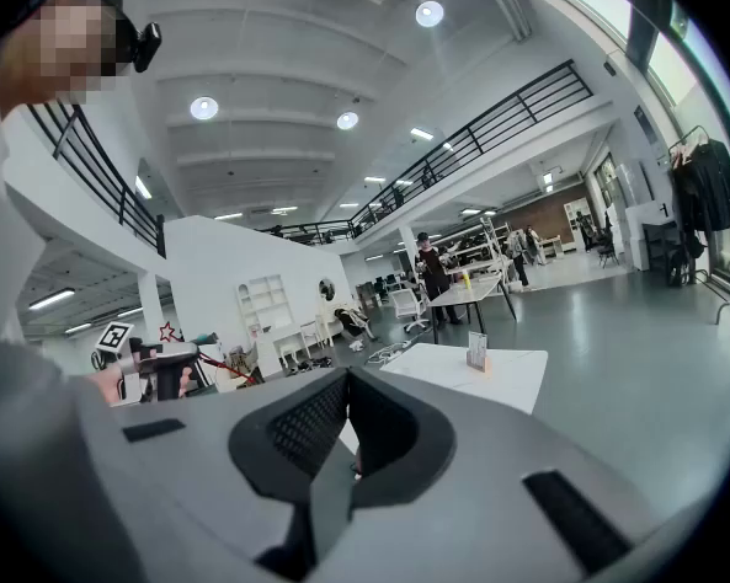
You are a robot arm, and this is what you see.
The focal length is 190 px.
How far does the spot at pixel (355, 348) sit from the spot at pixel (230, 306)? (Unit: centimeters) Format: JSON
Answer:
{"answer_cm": 264}
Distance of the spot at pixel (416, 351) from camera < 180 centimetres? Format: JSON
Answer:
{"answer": true}
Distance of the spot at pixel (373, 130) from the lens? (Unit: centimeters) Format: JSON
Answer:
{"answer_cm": 477}
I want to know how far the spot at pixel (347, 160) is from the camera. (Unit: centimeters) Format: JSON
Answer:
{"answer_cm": 605}
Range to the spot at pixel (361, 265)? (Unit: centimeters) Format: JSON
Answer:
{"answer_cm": 789}
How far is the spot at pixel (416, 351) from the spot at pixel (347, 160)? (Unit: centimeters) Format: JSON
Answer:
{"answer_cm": 734}
